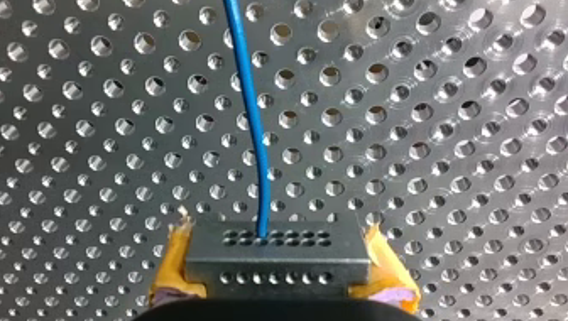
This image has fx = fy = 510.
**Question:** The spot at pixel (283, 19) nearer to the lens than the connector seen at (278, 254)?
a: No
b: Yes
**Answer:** a

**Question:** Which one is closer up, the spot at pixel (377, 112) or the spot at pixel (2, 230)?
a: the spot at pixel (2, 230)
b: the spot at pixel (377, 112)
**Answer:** b

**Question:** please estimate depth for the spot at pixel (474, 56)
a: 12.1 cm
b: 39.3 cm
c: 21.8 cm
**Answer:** c

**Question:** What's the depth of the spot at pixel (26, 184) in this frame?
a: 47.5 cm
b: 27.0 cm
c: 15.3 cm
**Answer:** b

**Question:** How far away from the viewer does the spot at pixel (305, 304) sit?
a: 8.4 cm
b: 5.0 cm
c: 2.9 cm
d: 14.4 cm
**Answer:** a

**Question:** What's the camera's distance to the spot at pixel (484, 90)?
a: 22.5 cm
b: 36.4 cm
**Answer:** a

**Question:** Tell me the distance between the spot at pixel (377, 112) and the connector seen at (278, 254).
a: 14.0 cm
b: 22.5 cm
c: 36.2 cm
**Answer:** a

